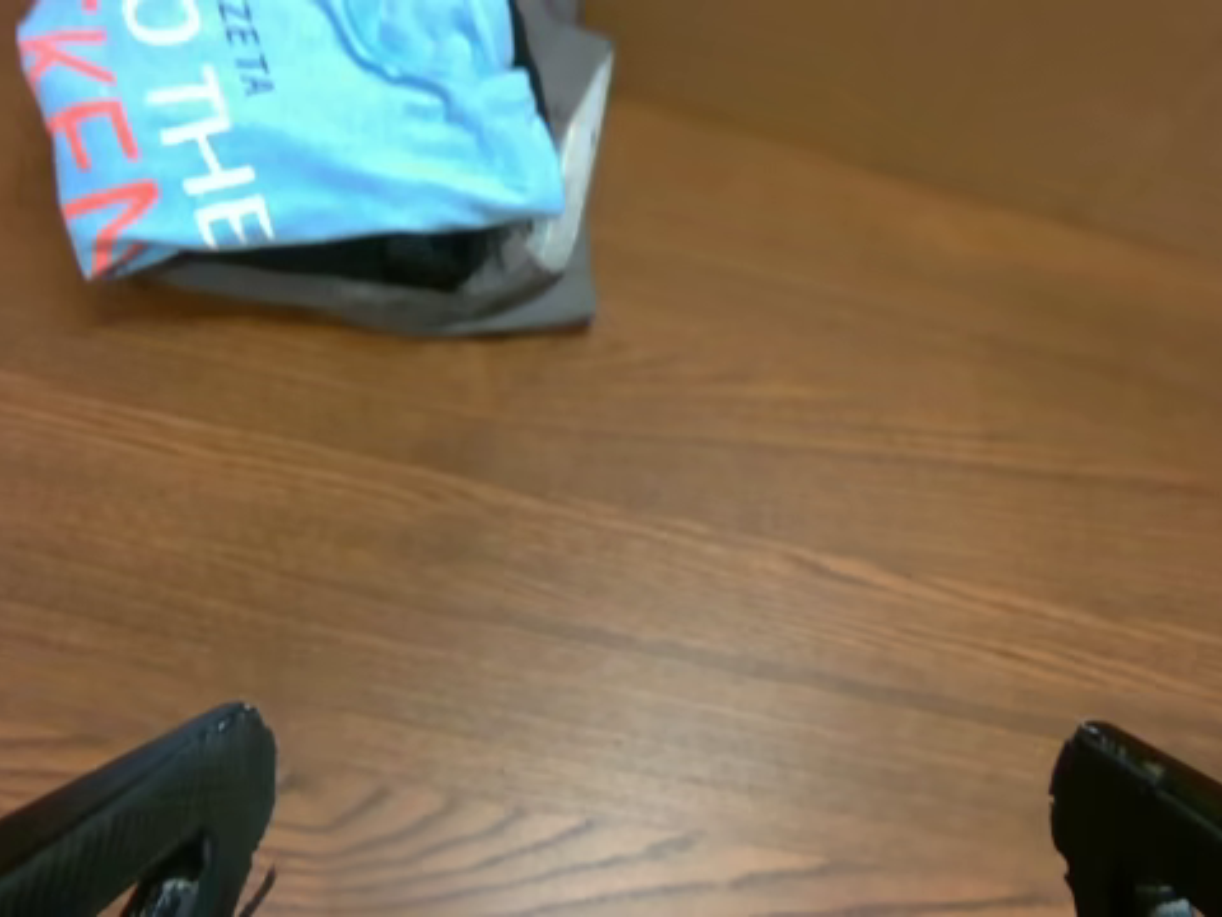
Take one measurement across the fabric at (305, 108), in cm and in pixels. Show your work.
Physical size ≈ 23.3 cm
Edges: (54, 140), (529, 80)
Size in pixels = √((529 - 54)² + (140 - 80)²) = 479 px
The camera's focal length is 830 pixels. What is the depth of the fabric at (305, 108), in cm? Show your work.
Depth = focal length × physical size / size in pixels = 830 × 23.3 / 479 = 40.4 cm
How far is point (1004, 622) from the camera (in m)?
0.49
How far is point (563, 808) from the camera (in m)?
0.38
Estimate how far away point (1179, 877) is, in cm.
7.4
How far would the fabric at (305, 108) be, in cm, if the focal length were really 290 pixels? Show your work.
Depth = focal length × physical size / size in pixels = 290 × 23.3 / 479 = 14.1 cm
